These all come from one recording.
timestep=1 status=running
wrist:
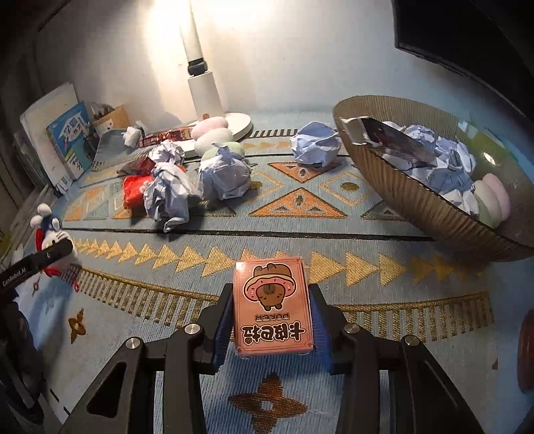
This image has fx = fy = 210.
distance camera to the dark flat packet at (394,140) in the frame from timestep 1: 9.5 centimeters
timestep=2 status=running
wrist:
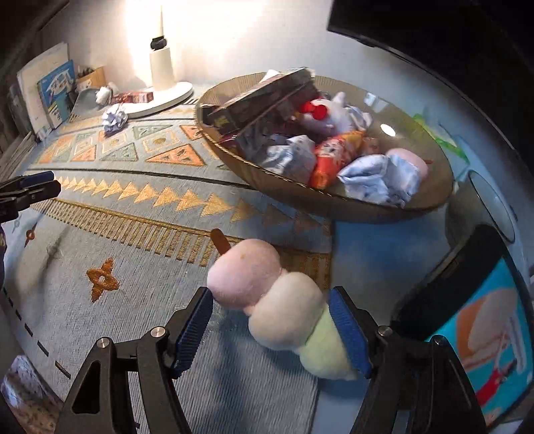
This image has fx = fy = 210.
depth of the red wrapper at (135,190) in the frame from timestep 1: 19.6 centimeters
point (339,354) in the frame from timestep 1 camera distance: 6.3 centimeters
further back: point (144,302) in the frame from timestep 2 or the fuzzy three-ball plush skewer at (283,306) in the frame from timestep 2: point (144,302) in the frame from timestep 2
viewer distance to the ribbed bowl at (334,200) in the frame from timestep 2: 10.5 centimeters
